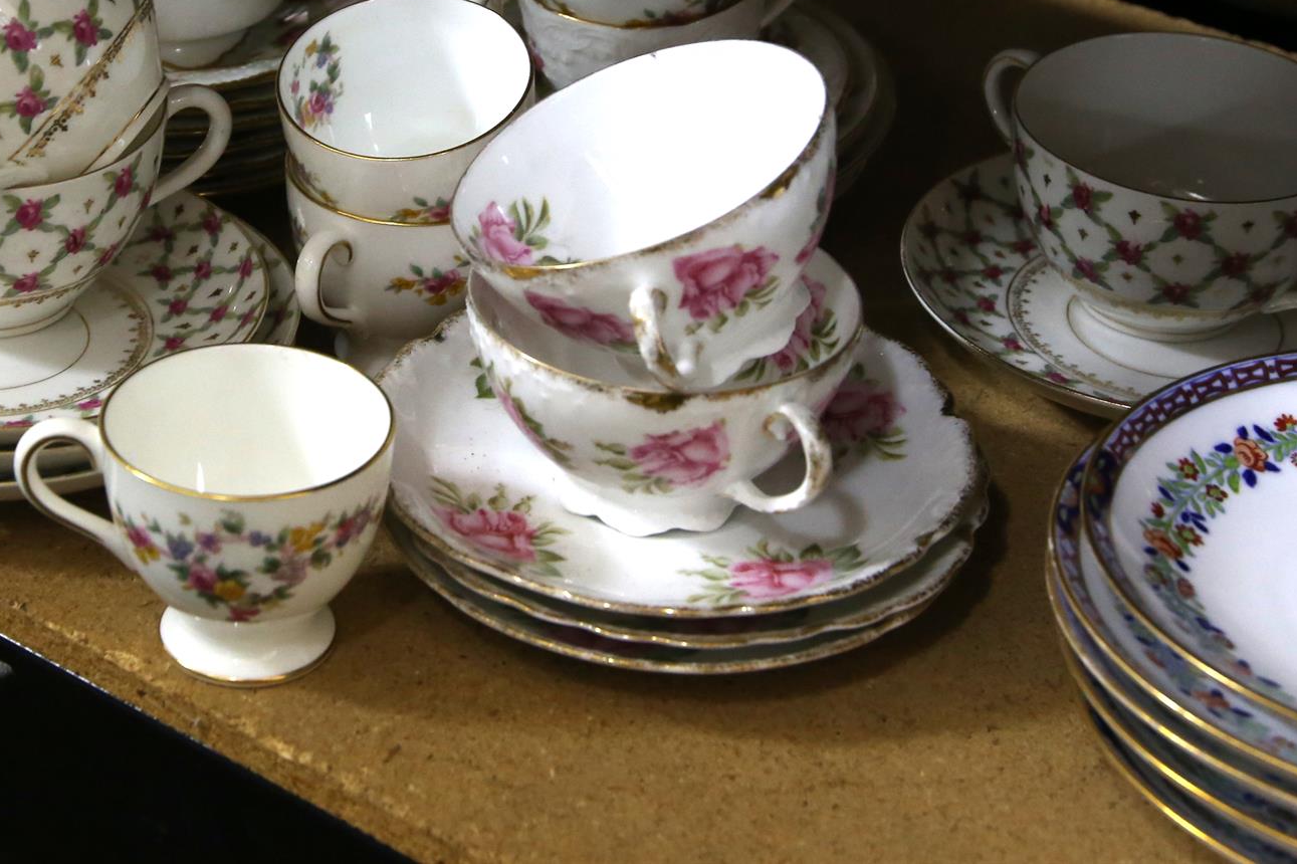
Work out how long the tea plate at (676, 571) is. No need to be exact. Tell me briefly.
Roughly 145 millimeters.
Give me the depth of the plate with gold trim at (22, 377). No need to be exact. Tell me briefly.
Maybe 874 millimeters.
